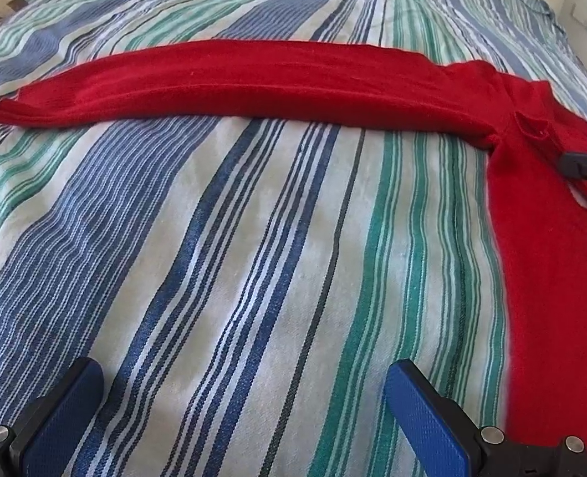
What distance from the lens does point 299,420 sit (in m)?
0.099

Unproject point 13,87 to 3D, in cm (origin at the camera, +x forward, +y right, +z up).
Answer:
(18.0, -21.0, 12.6)

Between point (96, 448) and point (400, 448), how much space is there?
3.99 inches

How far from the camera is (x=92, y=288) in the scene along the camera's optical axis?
108 mm

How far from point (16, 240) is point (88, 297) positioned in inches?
1.97

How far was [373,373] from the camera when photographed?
11.2 centimetres

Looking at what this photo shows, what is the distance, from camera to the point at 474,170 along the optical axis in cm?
19.8

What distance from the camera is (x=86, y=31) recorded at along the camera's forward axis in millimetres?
237

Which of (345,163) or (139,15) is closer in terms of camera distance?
(345,163)

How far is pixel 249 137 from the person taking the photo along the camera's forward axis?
0.166 meters

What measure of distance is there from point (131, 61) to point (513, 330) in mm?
277

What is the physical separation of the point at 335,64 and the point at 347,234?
0.475 ft

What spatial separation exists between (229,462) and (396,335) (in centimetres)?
7.5

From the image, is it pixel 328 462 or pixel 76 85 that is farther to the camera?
pixel 76 85

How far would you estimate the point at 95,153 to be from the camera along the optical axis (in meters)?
0.144

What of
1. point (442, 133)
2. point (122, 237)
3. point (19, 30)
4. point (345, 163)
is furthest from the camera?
point (19, 30)

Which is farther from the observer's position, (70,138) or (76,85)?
(76,85)

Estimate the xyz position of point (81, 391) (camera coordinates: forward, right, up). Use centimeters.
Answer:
(7.6, -5.9, -4.3)

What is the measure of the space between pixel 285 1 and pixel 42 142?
1.022ft

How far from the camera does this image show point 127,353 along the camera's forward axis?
9.9 cm

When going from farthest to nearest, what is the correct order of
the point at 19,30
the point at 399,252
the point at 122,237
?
1. the point at 19,30
2. the point at 399,252
3. the point at 122,237

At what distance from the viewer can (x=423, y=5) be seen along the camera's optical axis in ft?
1.715

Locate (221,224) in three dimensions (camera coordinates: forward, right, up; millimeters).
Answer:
(134, -28, 6)
